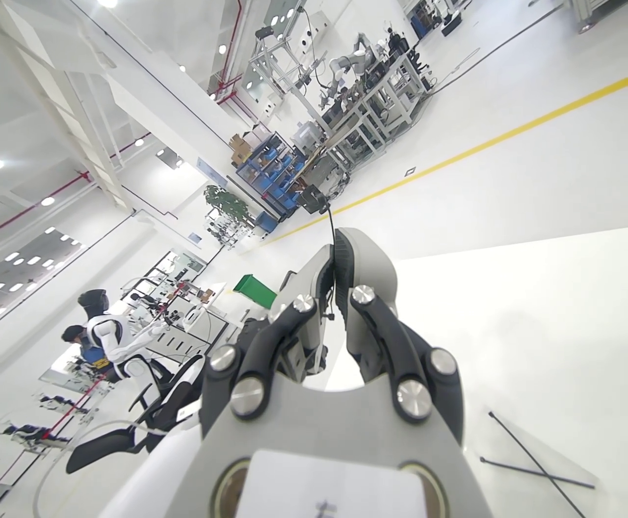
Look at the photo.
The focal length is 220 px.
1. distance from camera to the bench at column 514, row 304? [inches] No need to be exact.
Approximately 13 inches.
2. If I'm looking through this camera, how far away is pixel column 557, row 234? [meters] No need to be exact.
It's about 1.01 meters away.
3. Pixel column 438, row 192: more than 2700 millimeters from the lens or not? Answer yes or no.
no
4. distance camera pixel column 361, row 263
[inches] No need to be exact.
Looks like 4 inches.
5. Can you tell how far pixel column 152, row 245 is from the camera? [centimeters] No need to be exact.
590 centimeters, roughly.
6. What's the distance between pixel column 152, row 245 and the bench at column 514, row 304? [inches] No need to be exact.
It's about 298 inches.
